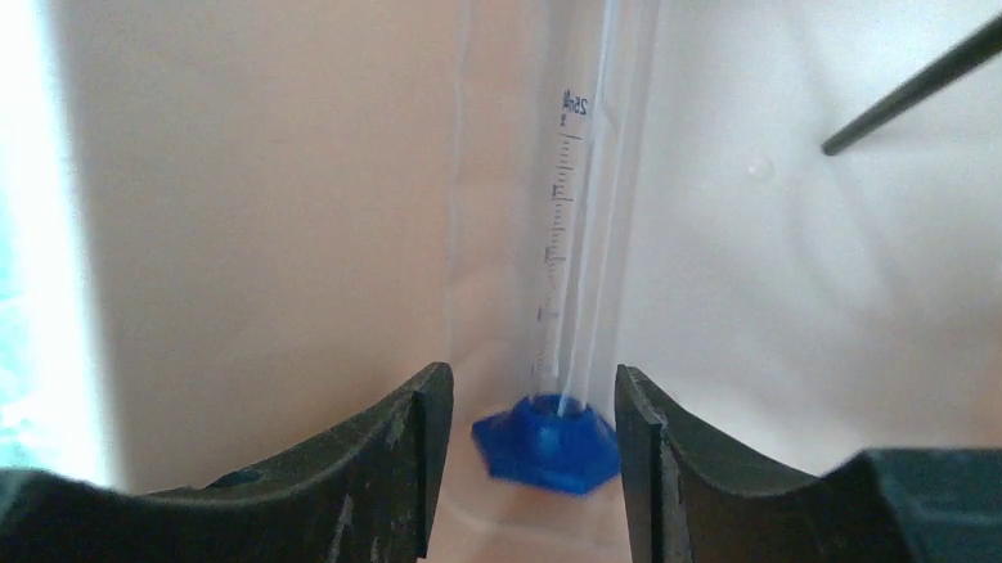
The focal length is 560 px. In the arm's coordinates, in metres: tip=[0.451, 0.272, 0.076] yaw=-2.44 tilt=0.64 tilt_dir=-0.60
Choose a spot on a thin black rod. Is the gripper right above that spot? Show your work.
Thin black rod: at (948, 67)
Where the gripper would land: (571, 318)
Error right in the picture ~ 0.083 m
Error up in the picture ~ 0.072 m
Picture right, in the arm's axes = (cos(yaw), sin(yaw)) = (cos(-2.44), sin(-2.44)) = (-0.764, -0.645)
Picture up, in the arm's axes = (-sin(yaw), cos(yaw)) = (0.645, -0.764)
Move = error right * picture right + error up * picture up = 0.083 * (-0.764, -0.645) + 0.072 * (0.645, -0.764) = (-0.017, -0.109) m
New position = tip + move = (0.451, 0.272) + (-0.017, -0.109) = (0.434, 0.163) m
Distance to move = sqrt((-0.017)**2 + (-0.109)**2) = 0.110 m
Lined up (within 0.02 m)? 0.110 >= 0.02, so no
